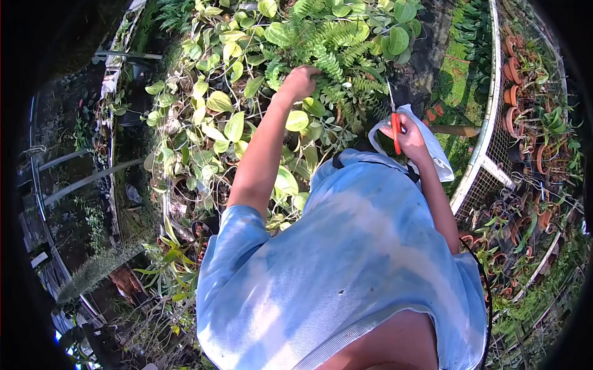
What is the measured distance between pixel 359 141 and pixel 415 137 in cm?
91.0

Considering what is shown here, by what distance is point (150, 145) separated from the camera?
1.779m

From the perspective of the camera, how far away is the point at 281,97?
0.385 m

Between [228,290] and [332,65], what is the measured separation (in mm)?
559

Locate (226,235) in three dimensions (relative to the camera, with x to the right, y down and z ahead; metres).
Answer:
(-0.125, 0.072, 0.269)

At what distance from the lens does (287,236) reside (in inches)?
10.66

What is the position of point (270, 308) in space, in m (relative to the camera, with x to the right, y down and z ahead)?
(-0.040, 0.126, 0.169)

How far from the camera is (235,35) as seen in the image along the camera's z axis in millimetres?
526

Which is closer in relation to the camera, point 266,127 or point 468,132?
point 266,127

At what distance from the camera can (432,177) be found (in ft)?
1.219

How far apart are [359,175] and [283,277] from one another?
0.256 m

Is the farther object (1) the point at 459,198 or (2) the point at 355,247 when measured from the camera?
(1) the point at 459,198

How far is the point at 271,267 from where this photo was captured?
22.4 centimetres

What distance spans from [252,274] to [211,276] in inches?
2.29

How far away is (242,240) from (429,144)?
89.2 cm

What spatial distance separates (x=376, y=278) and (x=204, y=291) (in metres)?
0.210

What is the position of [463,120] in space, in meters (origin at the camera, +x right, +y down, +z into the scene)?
(1.191, -0.530, 1.013)

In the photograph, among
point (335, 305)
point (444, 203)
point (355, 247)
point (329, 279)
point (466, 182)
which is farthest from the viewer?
point (466, 182)

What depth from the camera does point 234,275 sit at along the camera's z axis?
0.680 ft

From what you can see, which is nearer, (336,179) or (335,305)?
(335,305)

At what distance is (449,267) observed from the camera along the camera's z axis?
20.0 centimetres

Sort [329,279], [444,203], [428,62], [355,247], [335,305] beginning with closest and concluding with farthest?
[335,305]
[329,279]
[355,247]
[444,203]
[428,62]

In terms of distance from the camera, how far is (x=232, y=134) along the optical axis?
2.079ft
